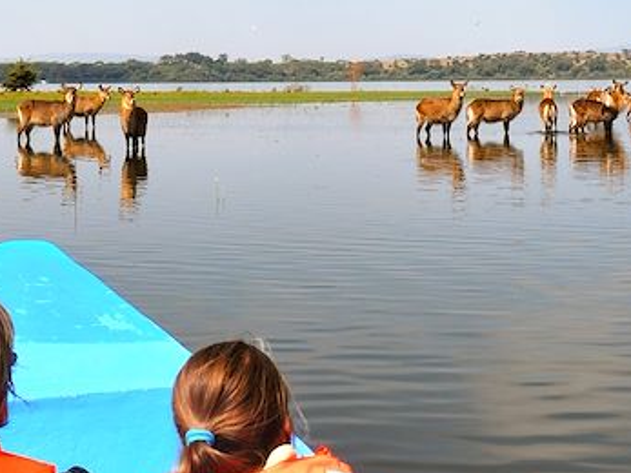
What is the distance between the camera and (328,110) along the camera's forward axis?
220ft

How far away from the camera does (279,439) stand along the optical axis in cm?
346

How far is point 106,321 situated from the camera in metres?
8.98

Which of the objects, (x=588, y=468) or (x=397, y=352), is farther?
(x=397, y=352)

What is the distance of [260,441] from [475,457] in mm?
4660

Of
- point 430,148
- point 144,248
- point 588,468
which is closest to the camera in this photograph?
point 588,468

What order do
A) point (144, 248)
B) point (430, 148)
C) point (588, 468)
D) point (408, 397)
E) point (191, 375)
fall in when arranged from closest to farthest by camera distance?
point (191, 375) → point (588, 468) → point (408, 397) → point (144, 248) → point (430, 148)

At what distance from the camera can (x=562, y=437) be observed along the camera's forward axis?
831 cm

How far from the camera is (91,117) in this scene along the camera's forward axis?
48548 mm

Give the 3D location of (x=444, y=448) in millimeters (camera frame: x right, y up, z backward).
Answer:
(694, -1136, -8090)

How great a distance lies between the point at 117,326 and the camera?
8.88 meters

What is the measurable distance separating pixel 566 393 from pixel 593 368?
729mm

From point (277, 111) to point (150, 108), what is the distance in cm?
639

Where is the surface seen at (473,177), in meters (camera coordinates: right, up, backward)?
(2.77, 1.03, -26.23)

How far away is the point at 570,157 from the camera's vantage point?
31.3m

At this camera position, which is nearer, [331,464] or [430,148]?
[331,464]

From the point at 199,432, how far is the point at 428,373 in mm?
6613

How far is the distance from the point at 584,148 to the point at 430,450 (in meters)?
27.5

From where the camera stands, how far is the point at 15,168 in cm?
2931

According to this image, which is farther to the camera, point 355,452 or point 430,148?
point 430,148

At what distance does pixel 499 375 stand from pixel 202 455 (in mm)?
6689

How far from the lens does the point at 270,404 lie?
3393mm

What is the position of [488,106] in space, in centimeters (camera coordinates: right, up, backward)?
(492, 370, -4261)
